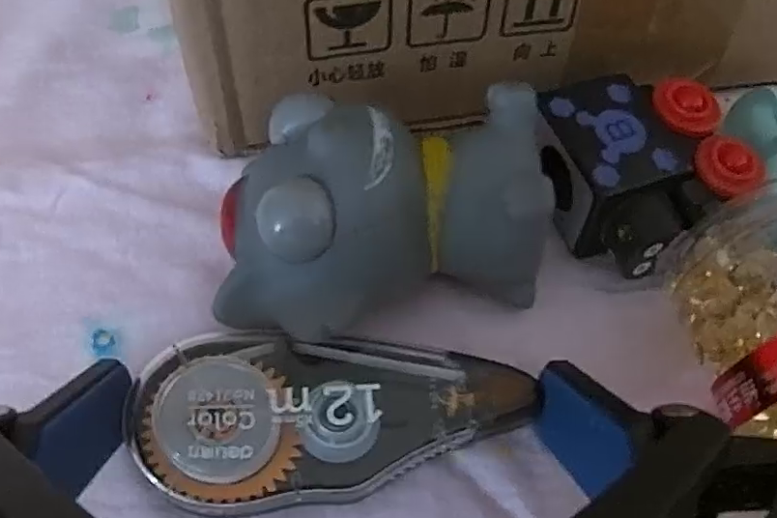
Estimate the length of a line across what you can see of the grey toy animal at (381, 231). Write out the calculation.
Actual size ≈ 4.0 cm
Edges: (375, 107), (386, 303)
Size in pixels = √((386 - 375)² + (303 - 107)²) = 196 px
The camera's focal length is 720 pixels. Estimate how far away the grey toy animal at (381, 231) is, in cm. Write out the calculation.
Depth = focal length × actual size / size in pixels = 720 × 4.0 / 196 = 14.7 cm
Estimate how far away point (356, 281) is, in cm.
13.9
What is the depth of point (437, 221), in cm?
14.5
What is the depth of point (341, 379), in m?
0.139
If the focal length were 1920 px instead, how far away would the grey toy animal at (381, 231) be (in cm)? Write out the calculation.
Depth = focal length × actual size / size in pixels = 1920 × 4.0 / 196 = 39.2 cm
